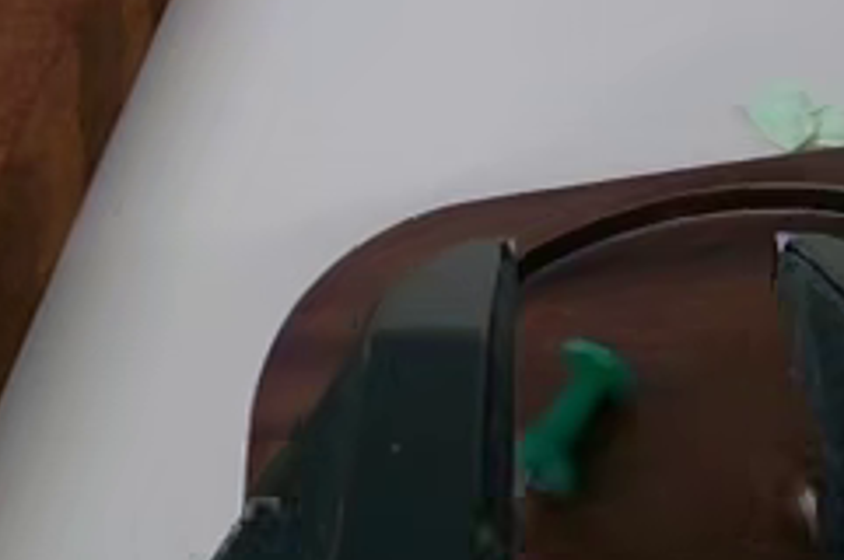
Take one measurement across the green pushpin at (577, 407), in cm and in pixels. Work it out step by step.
Physical size ≈ 1.5 cm
Opposite edges: (540, 490), (605, 347)
Size in pixels = sqrt((605 - 540)^2 + (490 - 347)^2) = 157 px
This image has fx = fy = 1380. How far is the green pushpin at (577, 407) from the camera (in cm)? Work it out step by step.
Depth = focal length * physical size / size in pixels = 1380 * 1.5 / 157 = 13.2 cm
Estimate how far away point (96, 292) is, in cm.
15.6
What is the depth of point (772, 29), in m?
0.167
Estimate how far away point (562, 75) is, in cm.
16.8
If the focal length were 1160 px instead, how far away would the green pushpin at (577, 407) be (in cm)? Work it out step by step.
Depth = focal length * physical size / size in pixels = 1160 * 1.5 / 157 = 11.1 cm
